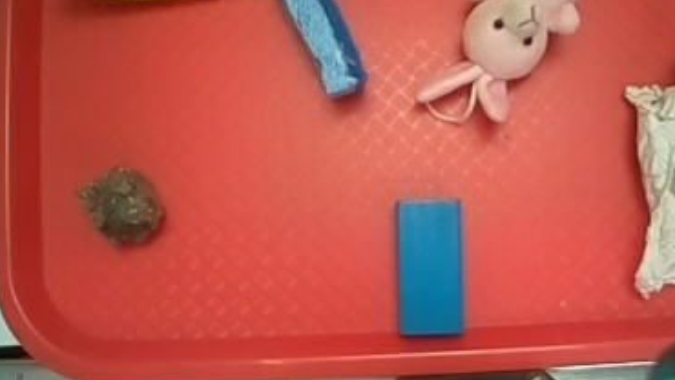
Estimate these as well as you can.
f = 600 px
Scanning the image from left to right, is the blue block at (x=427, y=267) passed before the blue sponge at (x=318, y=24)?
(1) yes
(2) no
2
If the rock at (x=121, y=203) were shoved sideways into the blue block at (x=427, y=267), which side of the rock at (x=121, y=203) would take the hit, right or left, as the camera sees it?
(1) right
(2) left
1
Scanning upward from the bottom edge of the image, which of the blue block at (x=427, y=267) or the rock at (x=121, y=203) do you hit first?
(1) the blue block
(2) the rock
1
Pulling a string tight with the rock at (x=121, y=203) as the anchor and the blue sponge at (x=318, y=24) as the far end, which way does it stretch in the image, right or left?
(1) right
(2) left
1
